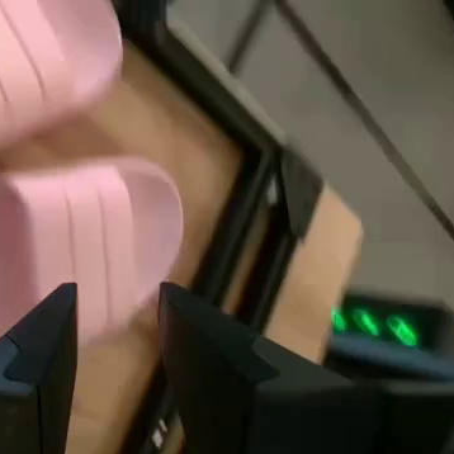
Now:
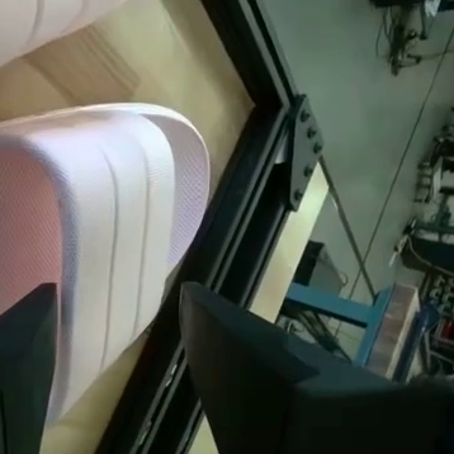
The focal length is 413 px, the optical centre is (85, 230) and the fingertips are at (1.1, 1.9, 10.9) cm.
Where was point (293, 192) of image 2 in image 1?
[294, 225]
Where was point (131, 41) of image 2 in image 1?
[114, 118]
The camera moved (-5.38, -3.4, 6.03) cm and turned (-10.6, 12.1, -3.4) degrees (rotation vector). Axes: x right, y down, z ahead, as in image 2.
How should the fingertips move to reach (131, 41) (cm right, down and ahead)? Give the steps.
In image 1: (114, 118)
Lens distortion: small
With the camera's turn undone = (114, 118) rotated by (10.6, -12.1, 3.4) degrees = (35, 29)
Shift in x = 35 − 131 = -96 px
Pixels from centre = 35 − 85 = -50 px
Depth = (focal length × move right − pixels from centre × move ahead) ÷ shift = (413 × (-5.38) − (-50) × 6.03) ÷ (-96) = (-2221.94 − (-301.5)) ÷ (-96) = -1920.44 ÷ (-96) = 20.0 cm
Right of the camera = (x − centre x) × depth ÷ focal length = (131 − 85) × 20.0 ÷ 413 = 2.2 cm
Down from the camera = (y − centre y) × depth ÷ focal length = (41 − 230) × 20.0 ÷ 413 = -9.2 cm
From the fingertips = (right, down, depth) − fingertips = (2.2, -9.2, 20.0) − (1.1, 1.9, 10.9) = (1.1, -11.1, 9.1) cm
Between the fingers? no
